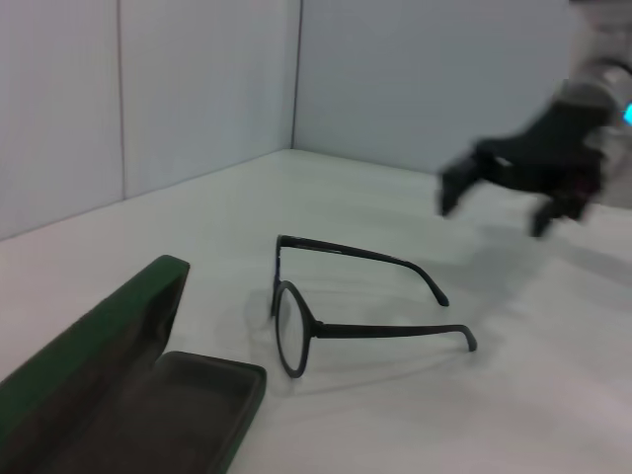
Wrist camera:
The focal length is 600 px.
Prompt: how much behind pixel 166,456 is pixel 258,328
A: 24 cm
B: 9 cm
C: 5 cm
D: 14 cm
Response: D

Prompt: I'd like to know the distance between pixel 258,328 and pixel 132,172.
A: 54 cm
B: 17 cm
C: 30 cm
Response: C

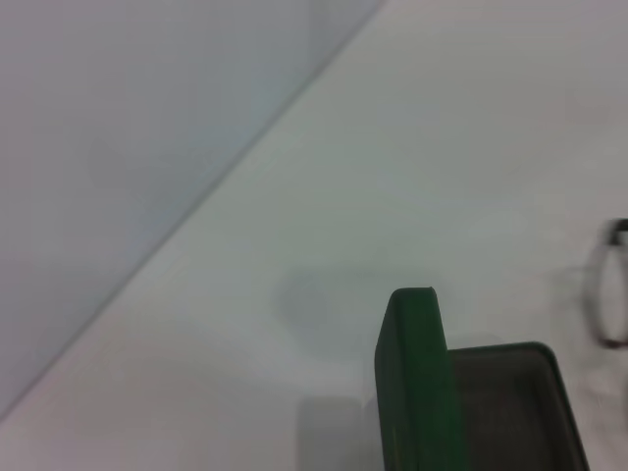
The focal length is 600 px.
Prompt: how much behind pixel 45,159 is pixel 289,76
A: 17 cm
B: 12 cm
Response: A

Prompt: I'd like to know the distance between pixel 45,159 and pixel 289,76.
A: 11 cm
B: 41 cm
C: 22 cm
Response: C

